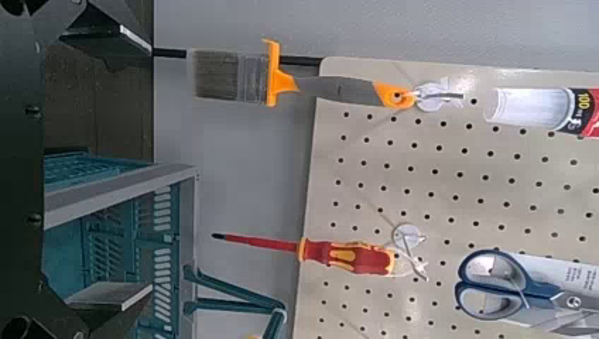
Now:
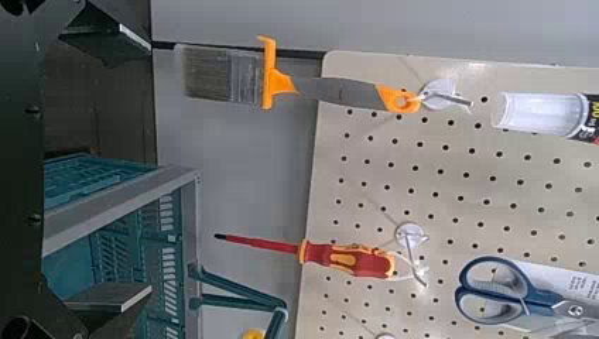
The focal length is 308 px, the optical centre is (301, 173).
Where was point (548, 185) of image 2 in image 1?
[539, 183]
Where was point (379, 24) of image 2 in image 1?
[372, 33]
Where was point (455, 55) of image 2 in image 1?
[445, 62]
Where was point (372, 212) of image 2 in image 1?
[369, 214]
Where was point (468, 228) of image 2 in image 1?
[464, 227]
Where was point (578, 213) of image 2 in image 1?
[568, 211]
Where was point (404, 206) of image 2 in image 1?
[401, 207]
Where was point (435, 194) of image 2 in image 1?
[431, 194]
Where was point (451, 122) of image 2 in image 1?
[443, 123]
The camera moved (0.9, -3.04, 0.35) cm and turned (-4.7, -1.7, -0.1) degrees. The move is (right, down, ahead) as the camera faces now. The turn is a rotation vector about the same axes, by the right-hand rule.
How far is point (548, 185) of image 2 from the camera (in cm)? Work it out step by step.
Match in image 1: (539, 183)
Lens distortion: small
Without the rotation = (539, 183) rotated by (4.7, 1.7, 0.1) degrees = (554, 158)
Shift in y = 158 - 185 = -27 px
Pixels from centre = 158 - 173 = -15 px
Depth = (focal length * move down - pixels from centre * move ahead) / shift = (308 * (-3.04) - (-15) * 0.35) / (-27) = (-936.32 - (-5.25)) / (-27) = -931.07 / (-27) = 34.5 cm
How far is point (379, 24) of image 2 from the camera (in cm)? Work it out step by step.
Match in image 1: (372, 33)
Lens distortion: small
Without the rotation = (372, 33) rotated by (4.7, 1.7, 0.1) degrees = (385, 0)
Shift in y = 0 - 24 = -24 px
Pixels from centre = 0 - 173 = -173 px
Depth = (focal length * move down - pixels from centre * move ahead) / shift = (308 * (-3.04) - (-173) * 0.35) / (-24) = (-936.32 - (-60.55)) / (-24) = -875.77 / (-24) = 36.5 cm
